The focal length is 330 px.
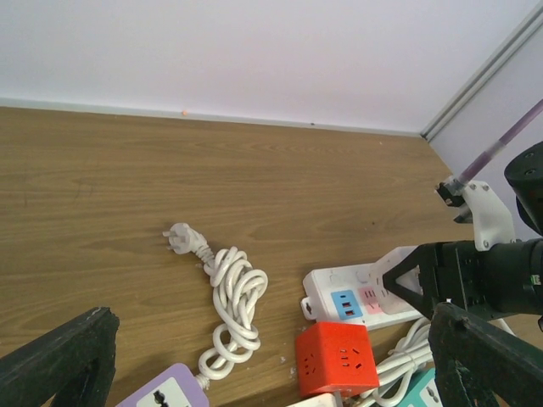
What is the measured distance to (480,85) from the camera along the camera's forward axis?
0.754 metres

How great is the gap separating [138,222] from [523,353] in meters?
0.382

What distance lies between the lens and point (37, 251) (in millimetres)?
326

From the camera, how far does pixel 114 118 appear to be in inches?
18.60

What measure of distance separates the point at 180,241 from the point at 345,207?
288 mm

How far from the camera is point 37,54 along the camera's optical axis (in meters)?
0.413

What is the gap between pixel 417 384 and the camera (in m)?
0.360

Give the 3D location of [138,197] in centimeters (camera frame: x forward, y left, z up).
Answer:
(40.9, 16.2, 1.2)

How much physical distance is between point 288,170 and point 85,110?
0.315m

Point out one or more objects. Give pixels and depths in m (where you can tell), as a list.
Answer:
- loose plug (180, 240): 0.367 m
- red cube socket (335, 356): 0.314 m
- coiled white cord (233, 297)

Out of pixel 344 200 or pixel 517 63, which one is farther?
pixel 517 63

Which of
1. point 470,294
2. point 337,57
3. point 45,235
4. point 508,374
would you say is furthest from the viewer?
point 337,57

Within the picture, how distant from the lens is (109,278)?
336mm

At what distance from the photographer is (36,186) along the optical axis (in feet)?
1.200

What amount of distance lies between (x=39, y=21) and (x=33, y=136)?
134 millimetres

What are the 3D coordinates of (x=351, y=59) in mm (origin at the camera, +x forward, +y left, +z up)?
(597, -147, 266)

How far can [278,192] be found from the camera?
1.670 ft

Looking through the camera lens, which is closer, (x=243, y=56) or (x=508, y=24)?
(x=243, y=56)
